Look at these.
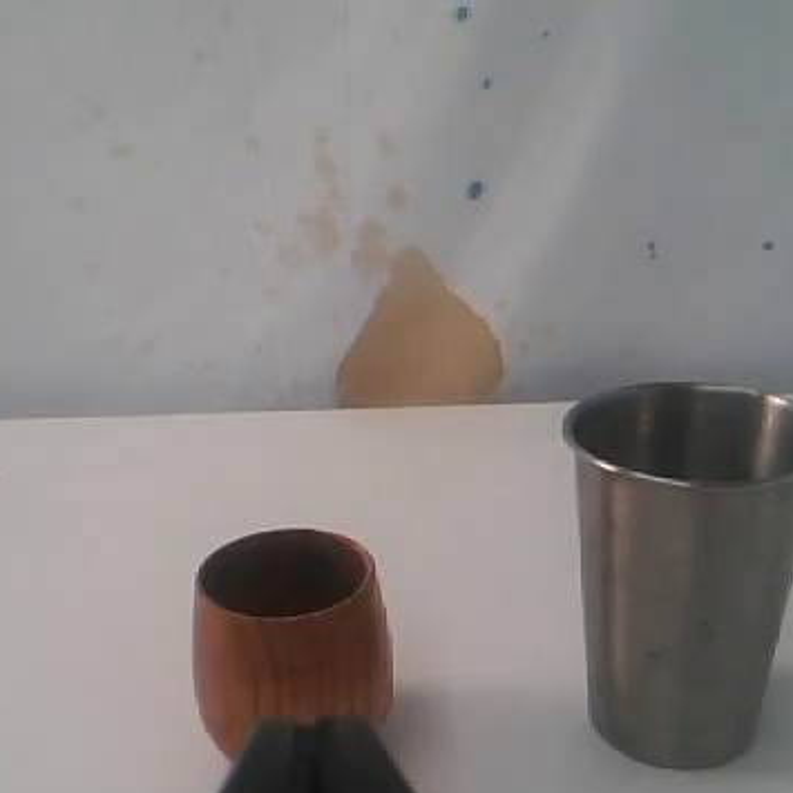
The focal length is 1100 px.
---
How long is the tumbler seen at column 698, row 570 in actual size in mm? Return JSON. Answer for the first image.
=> {"value_mm": 143}
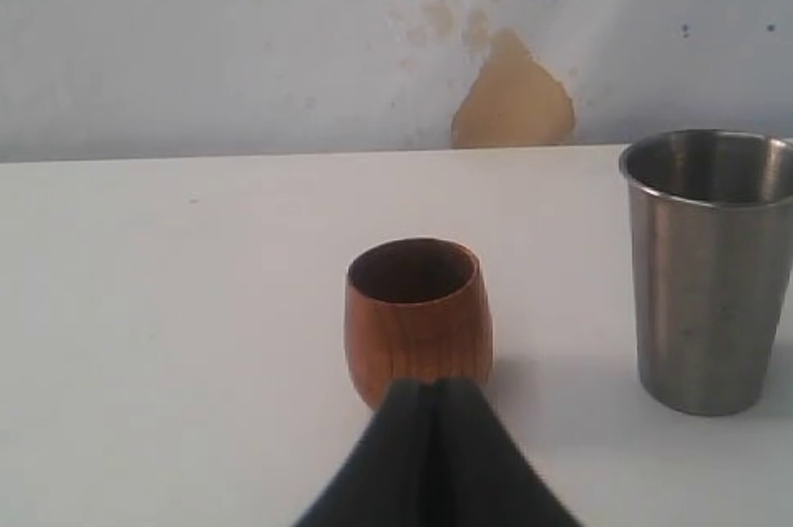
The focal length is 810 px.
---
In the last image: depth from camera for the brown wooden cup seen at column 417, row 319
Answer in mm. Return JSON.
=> {"value_mm": 383}
